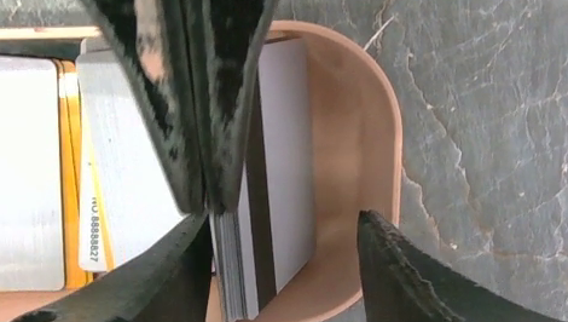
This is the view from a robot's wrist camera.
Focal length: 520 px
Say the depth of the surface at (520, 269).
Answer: ~237 mm
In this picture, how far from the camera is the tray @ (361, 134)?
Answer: ~202 mm
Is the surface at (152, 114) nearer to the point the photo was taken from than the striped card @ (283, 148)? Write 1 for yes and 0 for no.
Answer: 1
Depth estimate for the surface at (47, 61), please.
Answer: ~174 mm
